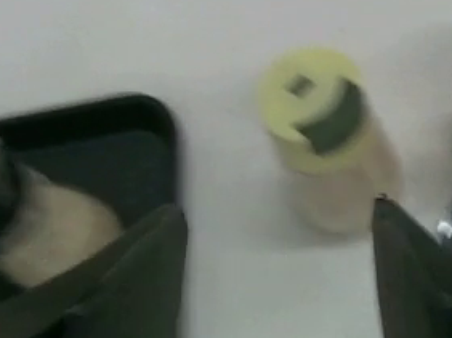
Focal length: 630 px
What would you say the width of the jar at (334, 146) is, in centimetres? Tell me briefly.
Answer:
The jar at (334, 146) has a width of 4.6 cm.
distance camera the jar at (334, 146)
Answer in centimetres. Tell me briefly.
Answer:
The camera is separated from the jar at (334, 146) by 26.2 cm.
